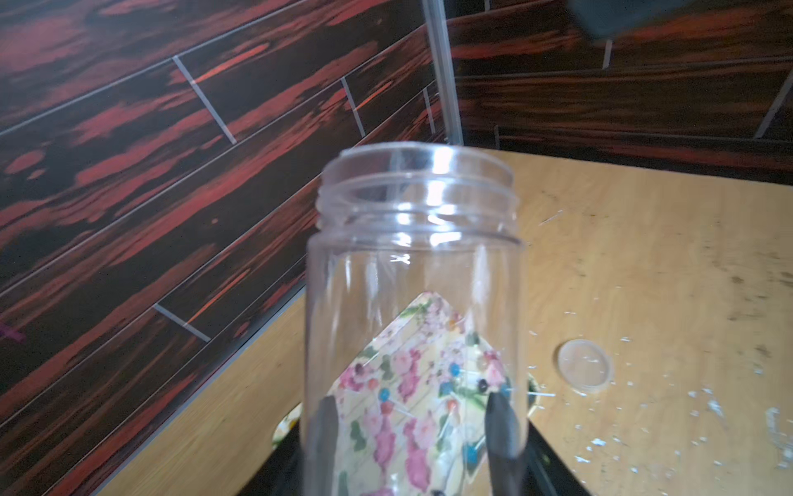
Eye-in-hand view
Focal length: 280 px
Q: If a sonar at the camera pinged, whose echo would come back first, the jar or the frosted plastic lid?
A: the jar
Q: Which of the frosted plastic lid or the jar survives longer if the picture is cropped downward from its top?
A: the frosted plastic lid
Q: Seen from the reverse side of a transparent slide of this photo, which side of the jar is the frosted plastic lid on: right or left?
A: left
Q: Of the frosted plastic lid and the jar, is the frosted plastic lid the one that isn't nearer the camera?
A: yes
Q: As a shutter curtain closes across the frame starting from the right, which is hidden last, the jar or the frosted plastic lid?
A: the jar
Q: Picture a shutter sliding up over the image from the bottom. Which gets covered first: the jar or the frosted plastic lid?
A: the frosted plastic lid
